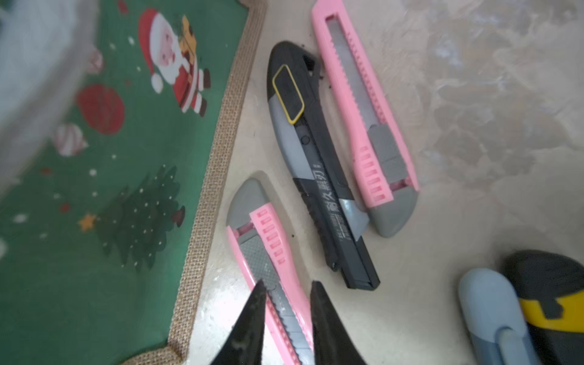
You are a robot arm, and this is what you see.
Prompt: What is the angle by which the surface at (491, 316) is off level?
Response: around 7°

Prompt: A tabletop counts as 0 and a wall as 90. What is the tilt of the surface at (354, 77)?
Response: around 1°

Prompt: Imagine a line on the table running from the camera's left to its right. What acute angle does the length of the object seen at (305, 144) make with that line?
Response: around 74°

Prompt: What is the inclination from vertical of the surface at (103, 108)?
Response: around 3°

